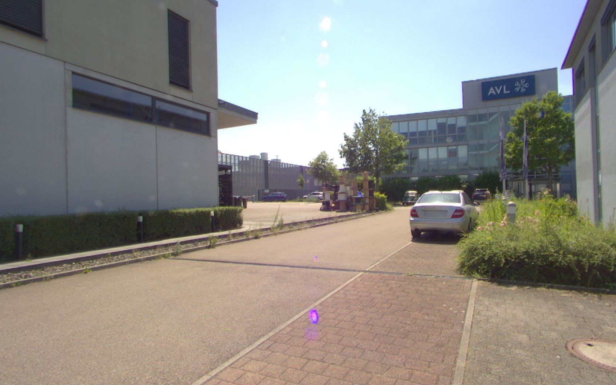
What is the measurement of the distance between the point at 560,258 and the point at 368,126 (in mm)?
36619

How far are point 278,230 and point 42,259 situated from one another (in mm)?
7817

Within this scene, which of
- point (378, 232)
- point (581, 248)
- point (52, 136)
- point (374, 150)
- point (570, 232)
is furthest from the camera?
point (374, 150)

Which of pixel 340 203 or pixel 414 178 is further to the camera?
pixel 414 178

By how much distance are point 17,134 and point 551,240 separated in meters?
11.7

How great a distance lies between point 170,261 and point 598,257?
819cm

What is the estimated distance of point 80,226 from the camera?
29.1 feet

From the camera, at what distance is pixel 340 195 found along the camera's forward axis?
2737cm

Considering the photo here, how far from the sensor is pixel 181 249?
9528 mm

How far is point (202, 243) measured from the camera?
35.1 ft

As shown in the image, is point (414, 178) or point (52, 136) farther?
point (414, 178)

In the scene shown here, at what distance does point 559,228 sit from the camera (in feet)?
21.1

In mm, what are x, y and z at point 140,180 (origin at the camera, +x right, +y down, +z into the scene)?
(-5426, -386, 11761)

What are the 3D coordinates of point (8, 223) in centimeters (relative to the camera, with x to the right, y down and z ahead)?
(-622, 63, 758)

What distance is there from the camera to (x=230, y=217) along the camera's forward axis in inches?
544

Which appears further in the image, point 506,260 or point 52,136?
point 52,136

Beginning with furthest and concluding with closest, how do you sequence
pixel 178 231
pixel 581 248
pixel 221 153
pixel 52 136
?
1. pixel 221 153
2. pixel 178 231
3. pixel 52 136
4. pixel 581 248

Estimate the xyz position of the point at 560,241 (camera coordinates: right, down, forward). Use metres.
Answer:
(4.02, 0.76, 5.62)

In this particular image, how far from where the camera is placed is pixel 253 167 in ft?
254

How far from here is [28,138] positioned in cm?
903

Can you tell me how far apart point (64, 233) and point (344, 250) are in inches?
265

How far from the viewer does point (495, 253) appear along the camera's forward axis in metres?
5.76

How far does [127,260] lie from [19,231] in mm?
2265
